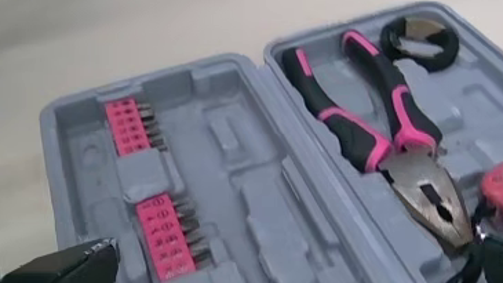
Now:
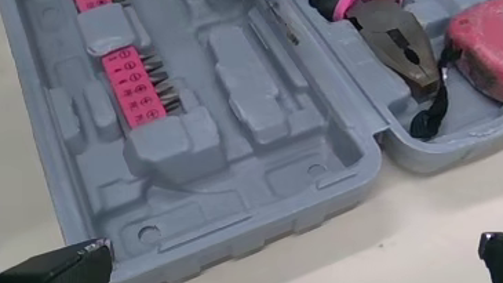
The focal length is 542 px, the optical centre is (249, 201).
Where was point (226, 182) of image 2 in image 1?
out of view
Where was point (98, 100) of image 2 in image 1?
[130, 249]
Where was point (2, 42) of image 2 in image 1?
[44, 178]
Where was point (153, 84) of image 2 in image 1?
[184, 234]
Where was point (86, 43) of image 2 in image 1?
[122, 189]
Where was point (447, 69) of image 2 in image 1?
[481, 227]
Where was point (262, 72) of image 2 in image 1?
[293, 225]
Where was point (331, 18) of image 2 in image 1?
[363, 170]
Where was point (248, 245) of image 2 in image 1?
out of view
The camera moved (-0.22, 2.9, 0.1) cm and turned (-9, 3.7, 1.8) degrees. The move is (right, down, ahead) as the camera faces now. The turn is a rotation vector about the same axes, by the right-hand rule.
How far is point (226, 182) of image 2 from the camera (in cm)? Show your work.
Same point in image 1: out of view, so can't triangulate
Depth: about 21.1 cm
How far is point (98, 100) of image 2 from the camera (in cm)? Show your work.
Same point in image 1: (130, 249)
Lens distortion: small
Corrected for the turn = (130, 249) rotated by (9, -3.7, -1.8) degrees = (93, 168)
Shift in y = 168 - 100 = 68 px
Pixels from centre = 168 - 201 = -33 px
Depth = (focal length * move down - pixels from centre * move ahead) / shift = (542 * 2.9 - (-33) * 0.1) / 68 = (1571.8 - (-3.3)) / 68 = 1575.1 / 68 = 23.2 cm
